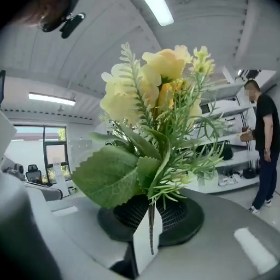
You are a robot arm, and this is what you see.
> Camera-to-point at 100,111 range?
3.20 m
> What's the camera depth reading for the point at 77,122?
3.12 m
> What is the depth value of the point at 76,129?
3.12 m
